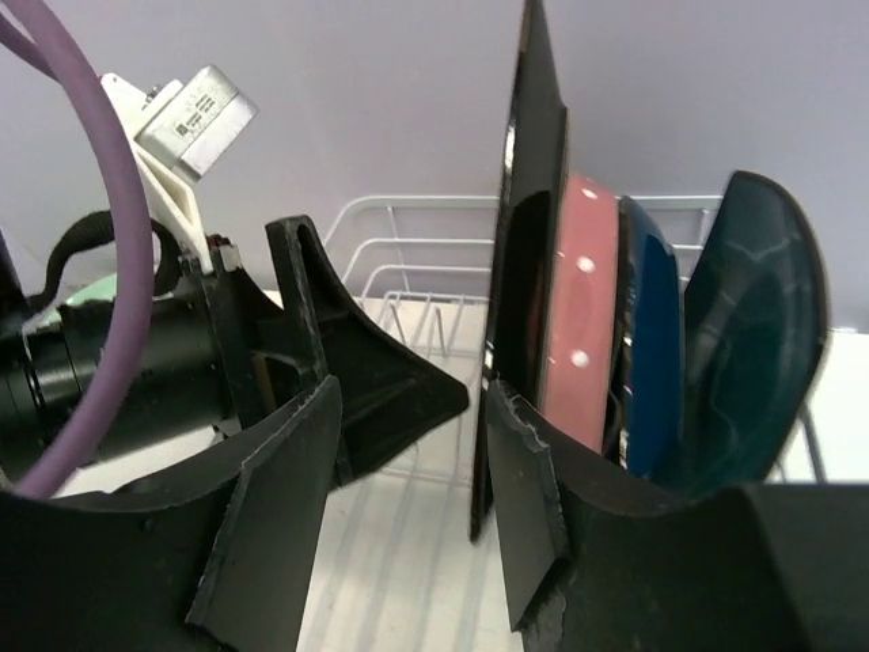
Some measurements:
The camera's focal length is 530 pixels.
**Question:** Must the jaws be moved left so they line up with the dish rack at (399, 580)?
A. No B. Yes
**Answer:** B. Yes

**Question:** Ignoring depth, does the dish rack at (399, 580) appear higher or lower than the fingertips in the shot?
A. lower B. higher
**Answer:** A. lower

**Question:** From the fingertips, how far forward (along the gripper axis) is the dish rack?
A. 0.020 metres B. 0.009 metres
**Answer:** B. 0.009 metres

